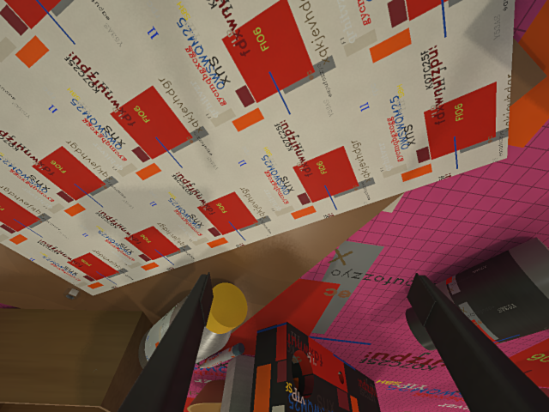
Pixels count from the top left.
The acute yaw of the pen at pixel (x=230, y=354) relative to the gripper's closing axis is 49 deg.
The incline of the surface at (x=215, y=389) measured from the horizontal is 57 deg.
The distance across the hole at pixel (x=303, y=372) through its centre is 3.5cm.
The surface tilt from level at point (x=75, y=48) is 0 deg.
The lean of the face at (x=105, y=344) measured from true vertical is 0 deg.
